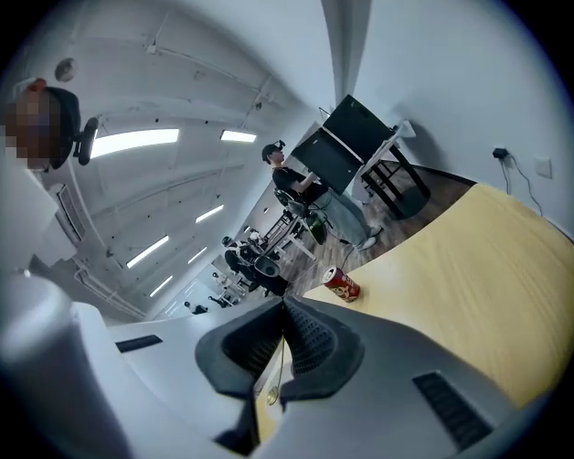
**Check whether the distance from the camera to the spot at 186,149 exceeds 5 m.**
No

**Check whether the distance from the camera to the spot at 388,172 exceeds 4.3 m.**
No

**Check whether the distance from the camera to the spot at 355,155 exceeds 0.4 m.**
Yes

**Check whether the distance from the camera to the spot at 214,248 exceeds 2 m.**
Yes

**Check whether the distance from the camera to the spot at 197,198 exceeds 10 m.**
No

